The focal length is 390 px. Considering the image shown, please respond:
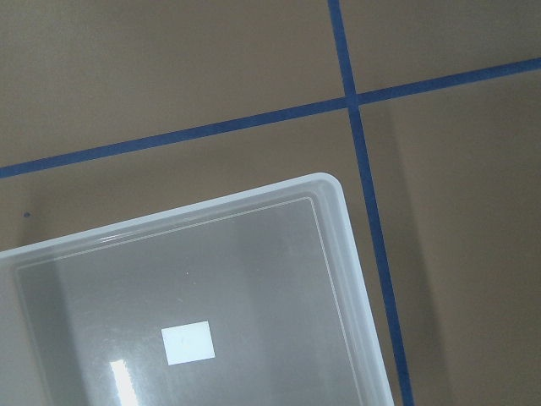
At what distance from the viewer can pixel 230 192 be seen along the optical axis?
0.364 metres

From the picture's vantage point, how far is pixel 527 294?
0.347 meters

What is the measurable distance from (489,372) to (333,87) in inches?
11.53

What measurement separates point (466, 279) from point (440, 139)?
12.6 centimetres

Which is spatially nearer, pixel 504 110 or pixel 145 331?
pixel 504 110

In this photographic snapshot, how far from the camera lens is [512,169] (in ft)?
1.126

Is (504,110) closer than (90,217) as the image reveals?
Yes

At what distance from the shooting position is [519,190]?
0.344m

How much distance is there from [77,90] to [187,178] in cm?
13.4

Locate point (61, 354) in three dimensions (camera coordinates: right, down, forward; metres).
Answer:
(-0.206, 0.147, 0.385)

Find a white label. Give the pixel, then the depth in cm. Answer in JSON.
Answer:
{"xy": [187, 342], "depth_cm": 37.2}

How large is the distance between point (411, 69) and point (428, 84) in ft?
0.064

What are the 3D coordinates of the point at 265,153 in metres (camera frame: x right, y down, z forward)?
(-0.005, -0.047, 0.359)

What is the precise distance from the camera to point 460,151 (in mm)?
346

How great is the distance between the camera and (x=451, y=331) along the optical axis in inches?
13.94

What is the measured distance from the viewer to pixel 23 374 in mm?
379

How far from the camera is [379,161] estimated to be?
351 millimetres
